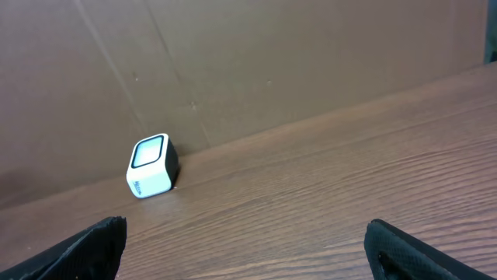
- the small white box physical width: 11.3 cm
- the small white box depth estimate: 50.6 cm
